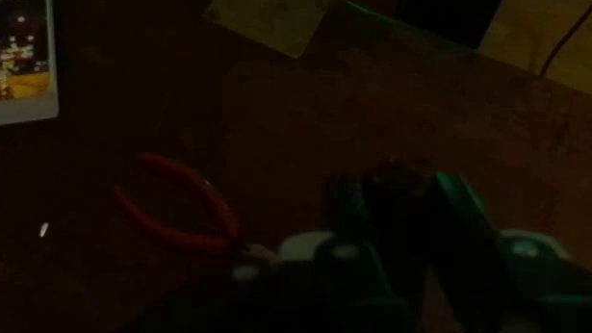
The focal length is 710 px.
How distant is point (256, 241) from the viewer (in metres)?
0.433

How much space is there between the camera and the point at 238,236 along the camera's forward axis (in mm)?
429

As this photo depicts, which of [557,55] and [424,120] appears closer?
[424,120]

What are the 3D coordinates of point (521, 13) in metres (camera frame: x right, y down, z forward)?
(0.462, -0.315, 1.455)

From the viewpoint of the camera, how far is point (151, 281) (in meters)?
0.419

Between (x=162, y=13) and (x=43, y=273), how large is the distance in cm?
20.1

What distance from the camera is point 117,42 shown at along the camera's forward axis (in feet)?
1.611

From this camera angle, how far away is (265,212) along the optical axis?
0.441 metres

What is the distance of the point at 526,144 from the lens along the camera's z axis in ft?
1.544

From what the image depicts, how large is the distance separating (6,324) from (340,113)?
0.801 feet

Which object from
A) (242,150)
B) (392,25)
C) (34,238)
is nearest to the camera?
(34,238)

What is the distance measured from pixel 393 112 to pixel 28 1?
25.9 cm

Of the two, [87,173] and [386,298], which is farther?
[87,173]

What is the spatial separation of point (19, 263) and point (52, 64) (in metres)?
0.128

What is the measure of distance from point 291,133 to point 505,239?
0.337m

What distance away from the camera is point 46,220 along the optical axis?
0.433 metres

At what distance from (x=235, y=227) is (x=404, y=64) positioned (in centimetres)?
16.9

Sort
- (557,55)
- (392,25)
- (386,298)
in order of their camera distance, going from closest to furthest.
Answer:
(386,298), (392,25), (557,55)

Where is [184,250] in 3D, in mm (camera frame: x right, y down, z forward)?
(-67, 50, 425)

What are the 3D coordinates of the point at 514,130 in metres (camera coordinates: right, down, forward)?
(0.145, -0.024, 0.475)

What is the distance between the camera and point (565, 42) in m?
1.419

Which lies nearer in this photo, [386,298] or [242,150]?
[386,298]

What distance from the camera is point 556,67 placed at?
1411mm
